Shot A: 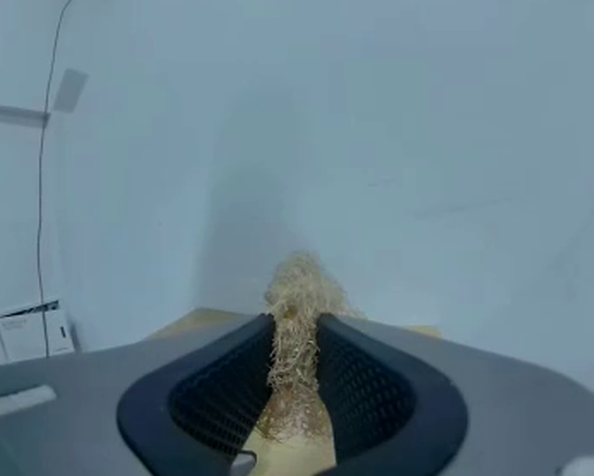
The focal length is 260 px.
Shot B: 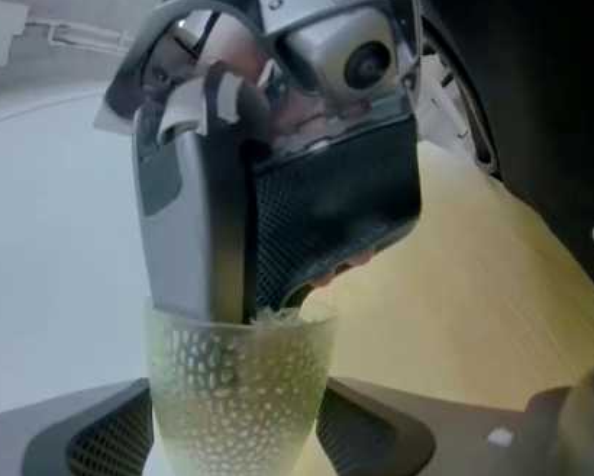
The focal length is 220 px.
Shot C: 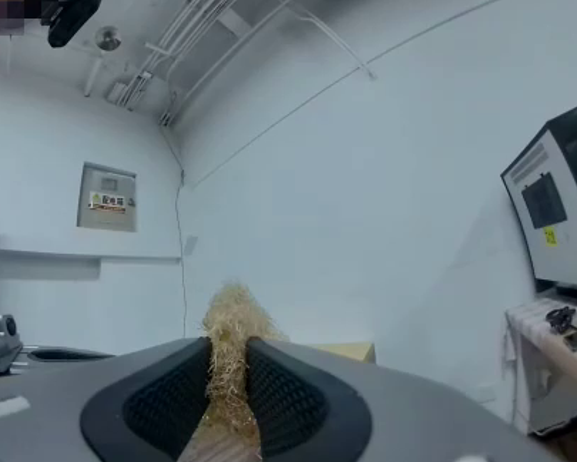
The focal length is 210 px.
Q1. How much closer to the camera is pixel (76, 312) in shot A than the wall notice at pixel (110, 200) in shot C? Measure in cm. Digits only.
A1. 28.3

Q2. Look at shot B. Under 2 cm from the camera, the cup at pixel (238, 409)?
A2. no

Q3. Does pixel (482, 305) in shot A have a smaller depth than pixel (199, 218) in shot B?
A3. no

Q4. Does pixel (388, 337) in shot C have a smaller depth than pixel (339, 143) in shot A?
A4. no

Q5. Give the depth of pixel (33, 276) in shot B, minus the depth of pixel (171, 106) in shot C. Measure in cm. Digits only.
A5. -162.9

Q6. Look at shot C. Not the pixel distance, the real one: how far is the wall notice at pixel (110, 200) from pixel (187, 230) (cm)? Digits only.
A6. 71.6

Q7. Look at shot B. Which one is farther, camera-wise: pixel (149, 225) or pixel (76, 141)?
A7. pixel (76, 141)

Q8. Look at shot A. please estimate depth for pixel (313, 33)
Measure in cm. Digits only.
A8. 46.7

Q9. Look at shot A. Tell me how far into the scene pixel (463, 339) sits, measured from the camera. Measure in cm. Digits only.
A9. 49.6

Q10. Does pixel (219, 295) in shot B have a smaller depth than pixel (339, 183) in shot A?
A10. yes

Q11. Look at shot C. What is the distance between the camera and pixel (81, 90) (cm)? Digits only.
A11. 122.8

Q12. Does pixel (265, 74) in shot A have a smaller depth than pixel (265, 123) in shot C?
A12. yes

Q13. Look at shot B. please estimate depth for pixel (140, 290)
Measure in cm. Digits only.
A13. 45.8

